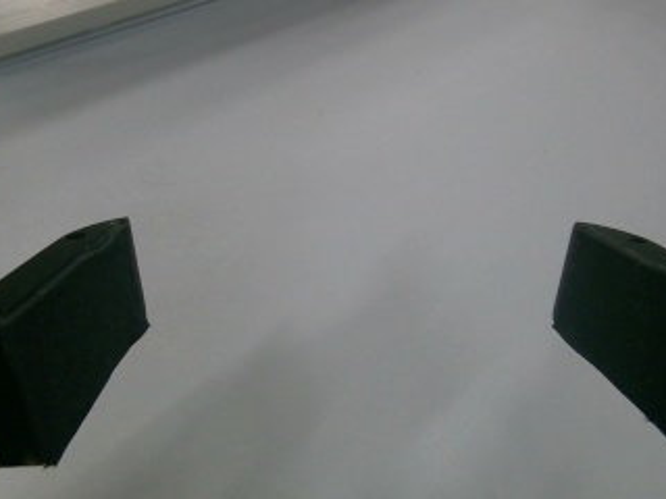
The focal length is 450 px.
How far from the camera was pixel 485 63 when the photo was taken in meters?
0.244

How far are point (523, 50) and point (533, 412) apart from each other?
0.203 metres

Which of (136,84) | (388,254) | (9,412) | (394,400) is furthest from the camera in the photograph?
(136,84)

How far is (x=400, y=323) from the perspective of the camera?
15.3 centimetres

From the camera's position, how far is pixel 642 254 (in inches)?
3.06

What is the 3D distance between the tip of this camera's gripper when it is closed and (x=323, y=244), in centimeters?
5.5

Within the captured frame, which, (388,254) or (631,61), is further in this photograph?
(631,61)

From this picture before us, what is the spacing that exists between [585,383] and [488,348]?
0.034m

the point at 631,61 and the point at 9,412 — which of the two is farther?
the point at 631,61

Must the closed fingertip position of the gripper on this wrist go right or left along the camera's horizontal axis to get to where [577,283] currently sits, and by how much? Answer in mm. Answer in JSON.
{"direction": "right", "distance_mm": 41}

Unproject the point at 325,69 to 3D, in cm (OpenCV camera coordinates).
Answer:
(-0.4, -8.9, 22.2)

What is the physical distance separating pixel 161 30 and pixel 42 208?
11.5 cm

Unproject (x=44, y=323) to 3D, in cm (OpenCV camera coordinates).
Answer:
(-4.2, 1.1, 6.4)

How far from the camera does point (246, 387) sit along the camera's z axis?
0.134 metres

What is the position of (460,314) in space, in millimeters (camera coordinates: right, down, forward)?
(44, 23, 158)

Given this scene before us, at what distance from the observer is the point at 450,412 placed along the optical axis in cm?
13.9

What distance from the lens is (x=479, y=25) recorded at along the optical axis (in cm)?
26.4

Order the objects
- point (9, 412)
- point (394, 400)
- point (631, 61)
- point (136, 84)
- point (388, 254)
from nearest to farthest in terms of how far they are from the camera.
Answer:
point (9, 412)
point (394, 400)
point (388, 254)
point (136, 84)
point (631, 61)

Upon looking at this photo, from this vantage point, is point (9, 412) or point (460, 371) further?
point (460, 371)

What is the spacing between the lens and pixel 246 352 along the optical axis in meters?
0.140

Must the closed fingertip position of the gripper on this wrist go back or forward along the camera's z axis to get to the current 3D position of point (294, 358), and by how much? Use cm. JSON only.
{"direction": "forward", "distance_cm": 2.9}

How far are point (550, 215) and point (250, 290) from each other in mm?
127

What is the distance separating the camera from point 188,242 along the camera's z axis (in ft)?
0.518

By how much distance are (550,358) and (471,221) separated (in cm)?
5.9

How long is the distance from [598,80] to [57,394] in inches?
11.29

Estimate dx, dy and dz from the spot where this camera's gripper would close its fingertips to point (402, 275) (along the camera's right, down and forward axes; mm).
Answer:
(19, 7, 51)

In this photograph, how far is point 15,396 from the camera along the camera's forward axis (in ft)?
0.197
